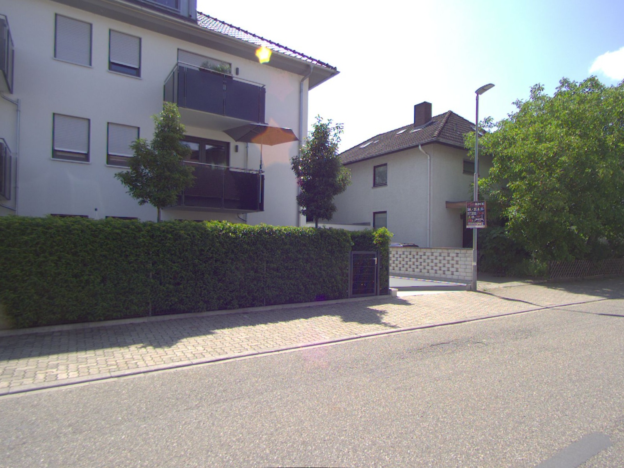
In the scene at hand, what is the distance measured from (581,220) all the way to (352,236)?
10.6m

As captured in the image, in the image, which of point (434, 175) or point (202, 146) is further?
point (434, 175)

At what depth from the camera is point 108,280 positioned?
23.3 feet

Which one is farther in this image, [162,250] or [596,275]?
[596,275]

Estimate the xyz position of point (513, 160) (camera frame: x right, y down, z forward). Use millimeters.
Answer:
(8996, -3141, 17258)

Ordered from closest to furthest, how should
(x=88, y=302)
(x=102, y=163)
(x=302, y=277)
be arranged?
(x=88, y=302) → (x=302, y=277) → (x=102, y=163)

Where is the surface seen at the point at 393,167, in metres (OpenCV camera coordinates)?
(4.69, -3.69, 22.17)

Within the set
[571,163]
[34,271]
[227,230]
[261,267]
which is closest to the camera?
[34,271]

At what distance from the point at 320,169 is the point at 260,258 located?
3.15 meters

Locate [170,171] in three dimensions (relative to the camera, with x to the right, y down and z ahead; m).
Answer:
(-3.11, -1.31, 8.38)

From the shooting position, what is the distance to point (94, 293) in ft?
22.9

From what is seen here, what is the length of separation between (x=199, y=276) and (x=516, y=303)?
323 inches

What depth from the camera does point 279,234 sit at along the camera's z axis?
30.0ft

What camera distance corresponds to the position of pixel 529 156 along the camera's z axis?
53.6 ft

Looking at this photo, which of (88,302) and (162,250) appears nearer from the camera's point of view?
(88,302)

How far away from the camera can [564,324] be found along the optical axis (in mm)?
7294

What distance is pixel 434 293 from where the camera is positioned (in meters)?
11.4

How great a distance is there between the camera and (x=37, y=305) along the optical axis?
6.47 meters

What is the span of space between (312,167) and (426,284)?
666cm

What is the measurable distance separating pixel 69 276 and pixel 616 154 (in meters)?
20.4

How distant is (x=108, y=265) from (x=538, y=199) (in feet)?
48.5

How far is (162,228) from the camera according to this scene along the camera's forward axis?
7711mm

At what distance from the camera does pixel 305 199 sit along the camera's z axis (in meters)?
11.0
